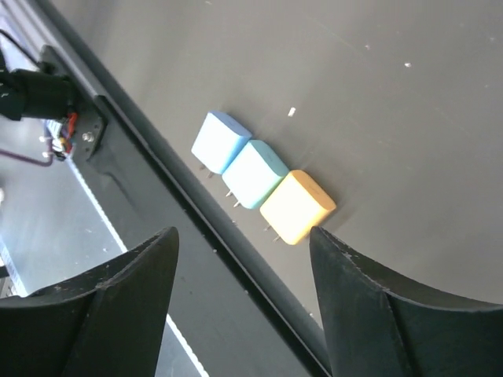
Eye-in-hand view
Say left or right: where is the gripper relative to the yellow charger @ (299, 204) in the picture?
left
Is the straight-line distance from the robot's fingertips to the teal charger @ (257, 170) more than 30 cm? (yes/no)
no
